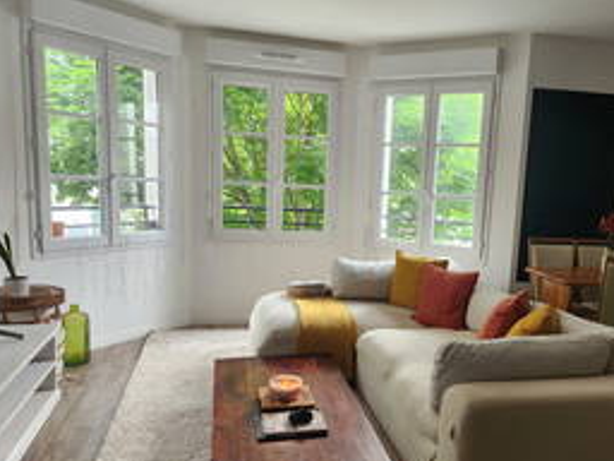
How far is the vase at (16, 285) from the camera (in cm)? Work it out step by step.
Edge pixels: (2, 285), (30, 285)
Real size ≈ 16.6 cm
Size in the image = 30 - 2 = 28 px
Focal length ≈ 570 px
Depth = focal length * real size / size in the image = 570 * 16.6 / 28 = 337.9 cm
